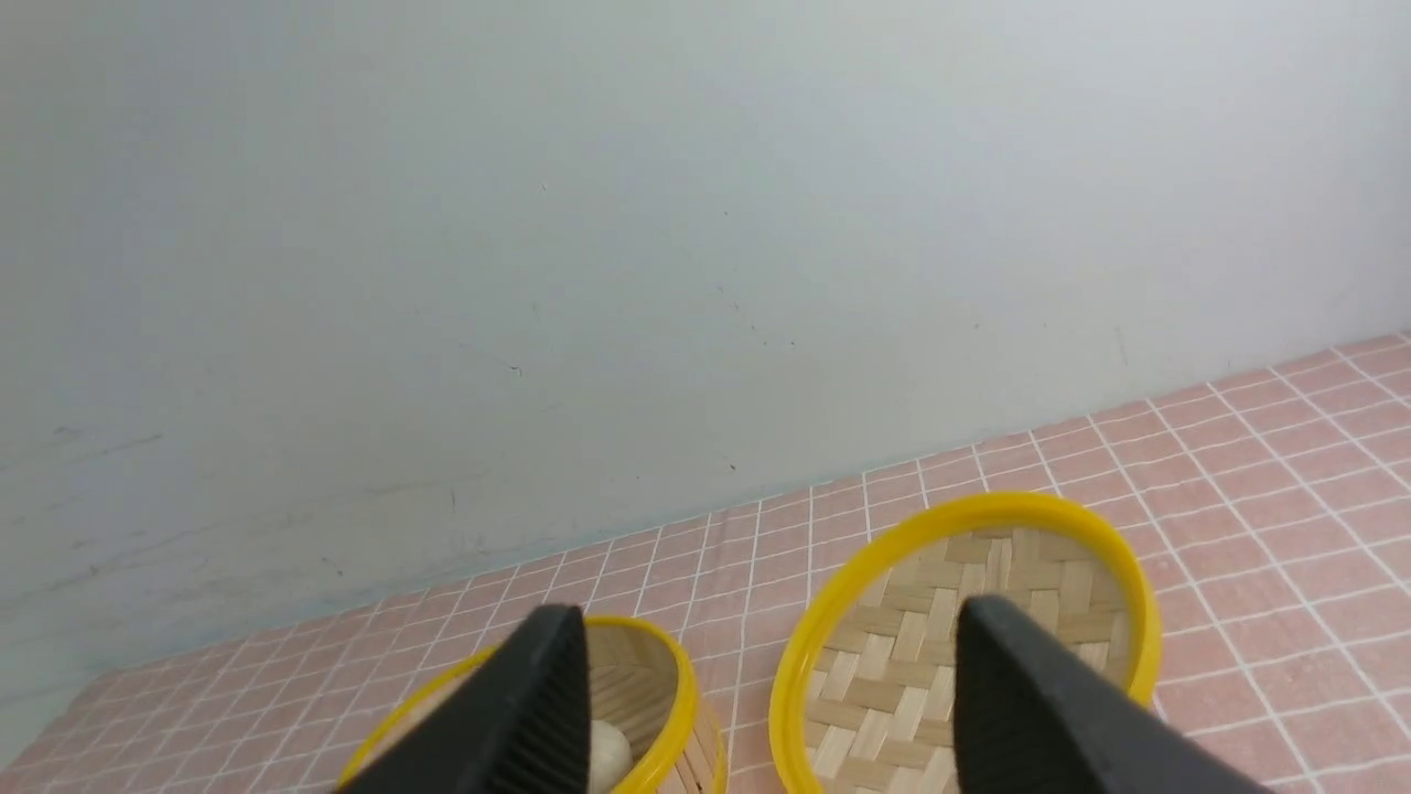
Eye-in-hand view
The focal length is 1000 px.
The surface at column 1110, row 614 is 6.0 cm above the countertop.
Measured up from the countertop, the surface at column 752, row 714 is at 0.0 cm.
